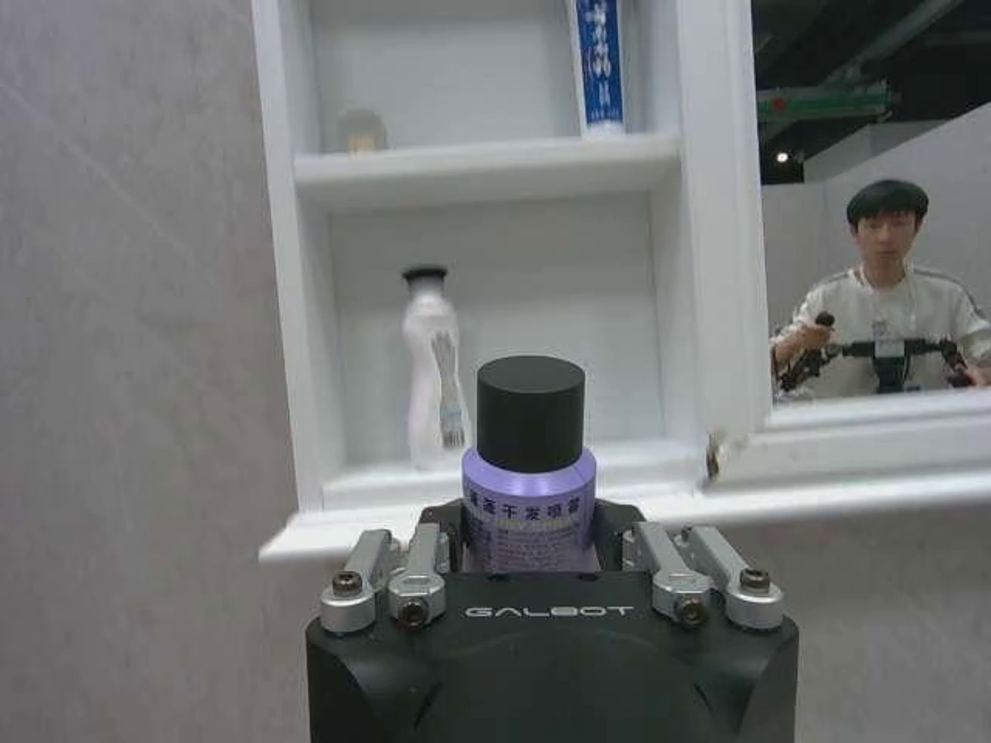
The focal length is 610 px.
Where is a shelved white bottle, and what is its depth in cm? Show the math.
Location: (431, 370)
Edge pixels: (428, 266), (438, 454)
Apparent span = √((438 − 428)² + (454 − 266)²) = 188 px
Real span ≈ 13.4 cm
Distance = focal length × real span / apparent span = 610 × 13.4 / 188 = 43.5 cm
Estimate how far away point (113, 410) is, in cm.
49.5
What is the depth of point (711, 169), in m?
0.386
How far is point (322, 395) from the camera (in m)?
0.429
